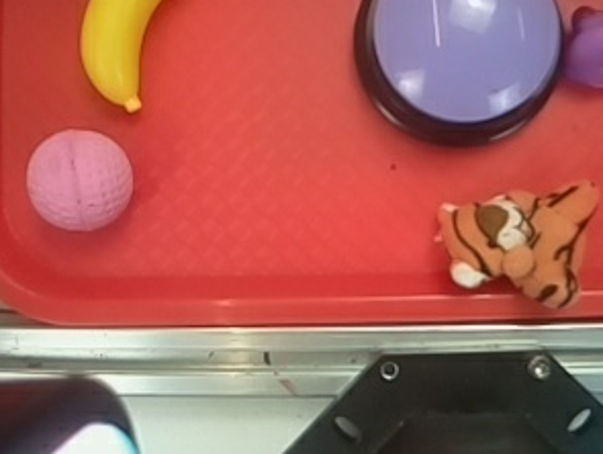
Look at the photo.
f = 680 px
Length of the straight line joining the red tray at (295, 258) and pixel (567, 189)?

about 119 millimeters

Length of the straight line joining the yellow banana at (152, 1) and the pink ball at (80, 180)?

about 82 millimeters

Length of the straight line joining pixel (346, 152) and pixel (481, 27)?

about 79 millimeters

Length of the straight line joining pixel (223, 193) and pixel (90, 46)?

about 81 millimeters

